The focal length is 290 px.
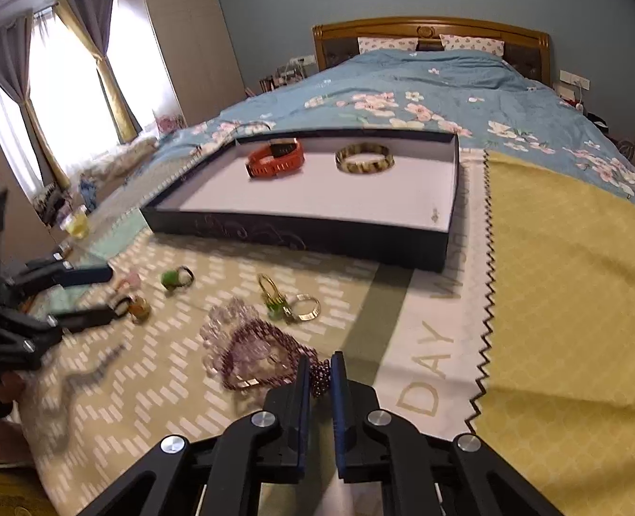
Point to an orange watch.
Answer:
(276, 158)

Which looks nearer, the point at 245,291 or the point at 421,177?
the point at 245,291

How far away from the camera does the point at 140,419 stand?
12.8cm

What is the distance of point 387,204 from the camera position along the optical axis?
0.23 metres

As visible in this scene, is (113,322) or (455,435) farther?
(113,322)

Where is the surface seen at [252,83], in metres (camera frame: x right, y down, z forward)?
(-0.657, -1.827, 2.580)

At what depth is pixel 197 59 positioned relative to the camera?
2056mm

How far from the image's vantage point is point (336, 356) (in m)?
0.11

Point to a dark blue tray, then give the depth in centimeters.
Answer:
[297,239], 20.5 centimeters

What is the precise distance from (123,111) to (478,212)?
2.77 metres

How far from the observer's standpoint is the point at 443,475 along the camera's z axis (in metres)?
0.06

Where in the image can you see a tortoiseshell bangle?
(365,158)

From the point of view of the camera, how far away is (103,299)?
0.22 metres

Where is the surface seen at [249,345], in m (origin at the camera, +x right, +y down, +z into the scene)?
(-0.038, 0.048, 0.153)

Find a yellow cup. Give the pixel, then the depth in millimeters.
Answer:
(76, 222), 354 millimeters

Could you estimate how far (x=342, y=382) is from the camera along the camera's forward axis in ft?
0.30

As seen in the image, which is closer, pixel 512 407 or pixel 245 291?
pixel 512 407

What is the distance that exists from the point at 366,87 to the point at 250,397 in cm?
98.1

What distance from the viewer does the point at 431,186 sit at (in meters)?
0.25

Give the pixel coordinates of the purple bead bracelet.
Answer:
(269, 357)

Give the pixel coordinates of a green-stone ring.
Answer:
[176,277]

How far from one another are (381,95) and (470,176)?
0.66 meters

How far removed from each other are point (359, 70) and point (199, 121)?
1.59 m
